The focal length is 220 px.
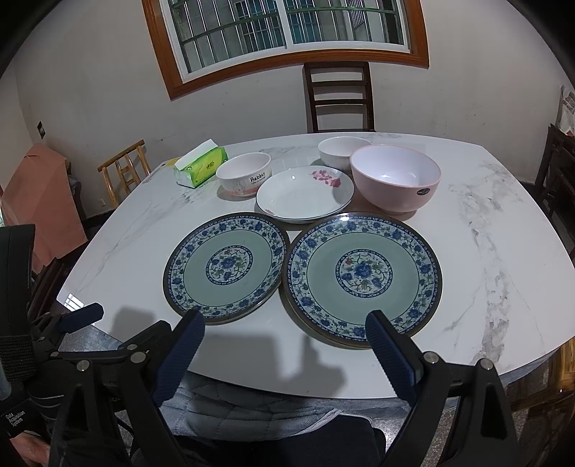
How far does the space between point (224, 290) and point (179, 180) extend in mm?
410

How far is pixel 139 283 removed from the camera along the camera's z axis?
32.4 cm

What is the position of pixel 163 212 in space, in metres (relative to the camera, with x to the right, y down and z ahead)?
(-0.292, -0.085, 0.474)

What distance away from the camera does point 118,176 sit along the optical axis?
4.138ft

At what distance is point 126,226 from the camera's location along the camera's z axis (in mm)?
479

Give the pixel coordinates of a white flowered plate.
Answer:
[306, 194]

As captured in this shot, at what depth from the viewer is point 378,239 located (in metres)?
0.283

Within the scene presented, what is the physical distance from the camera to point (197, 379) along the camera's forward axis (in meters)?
0.214

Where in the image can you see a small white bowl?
[338, 151]

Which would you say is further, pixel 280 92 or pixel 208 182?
pixel 280 92

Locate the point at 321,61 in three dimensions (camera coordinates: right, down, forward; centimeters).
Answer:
(18.1, -92.7, 80.3)

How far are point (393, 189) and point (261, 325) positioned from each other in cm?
23.3

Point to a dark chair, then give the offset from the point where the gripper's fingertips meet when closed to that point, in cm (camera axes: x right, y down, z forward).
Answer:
(338, 97), offset (27.8, -82.2, 81.0)

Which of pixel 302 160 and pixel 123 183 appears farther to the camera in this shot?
pixel 123 183

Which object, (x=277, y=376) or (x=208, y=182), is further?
(x=208, y=182)

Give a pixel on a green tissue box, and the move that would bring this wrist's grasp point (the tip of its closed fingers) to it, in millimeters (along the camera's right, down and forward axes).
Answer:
(201, 165), offset (-210, -243, 374)

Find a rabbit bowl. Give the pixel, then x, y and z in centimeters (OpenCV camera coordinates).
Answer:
(244,178), at (-7.0, -12.3, 37.5)

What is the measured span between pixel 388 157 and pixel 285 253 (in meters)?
0.254

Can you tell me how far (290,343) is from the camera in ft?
0.728

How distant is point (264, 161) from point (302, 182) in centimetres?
9.3

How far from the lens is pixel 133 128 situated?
1122 millimetres

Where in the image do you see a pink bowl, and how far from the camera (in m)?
[395,178], 0.345 m

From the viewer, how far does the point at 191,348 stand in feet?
0.285
